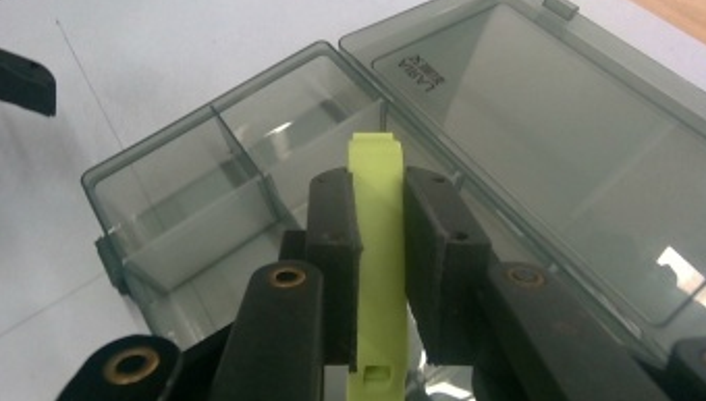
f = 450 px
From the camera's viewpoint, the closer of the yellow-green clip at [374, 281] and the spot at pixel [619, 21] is the yellow-green clip at [374, 281].
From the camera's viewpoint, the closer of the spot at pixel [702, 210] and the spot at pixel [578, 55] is the spot at pixel [702, 210].
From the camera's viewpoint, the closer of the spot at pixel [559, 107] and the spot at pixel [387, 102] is the spot at pixel [387, 102].
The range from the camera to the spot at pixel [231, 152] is 23.1 centimeters.
